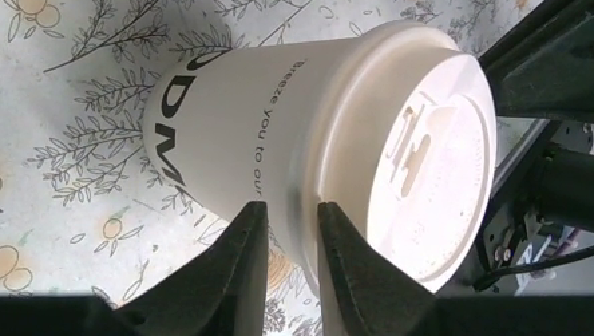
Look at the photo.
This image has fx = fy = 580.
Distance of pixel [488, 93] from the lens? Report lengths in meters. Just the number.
0.187
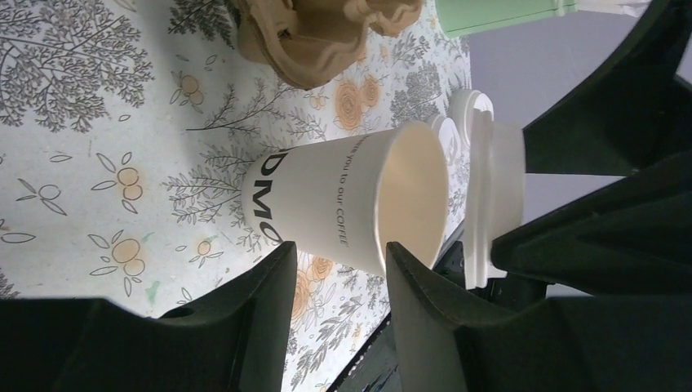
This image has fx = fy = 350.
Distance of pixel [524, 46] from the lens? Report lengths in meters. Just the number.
0.609
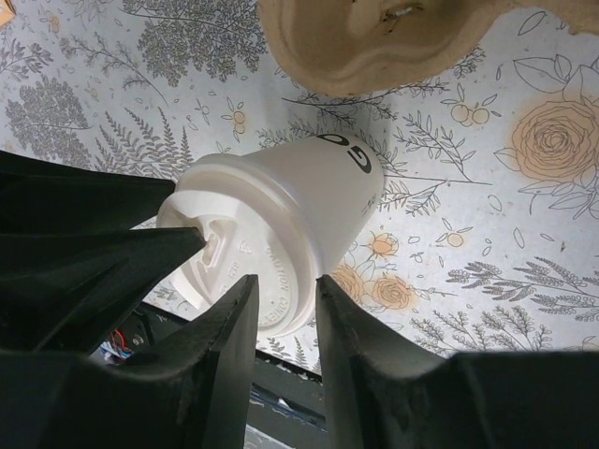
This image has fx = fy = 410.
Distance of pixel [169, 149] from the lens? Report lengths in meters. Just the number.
0.344
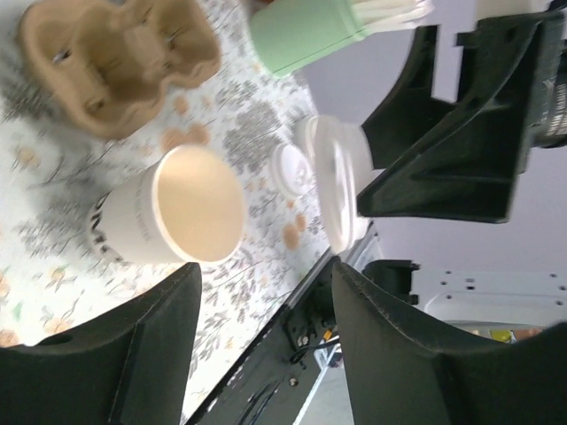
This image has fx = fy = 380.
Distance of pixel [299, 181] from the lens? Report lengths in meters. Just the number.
0.580
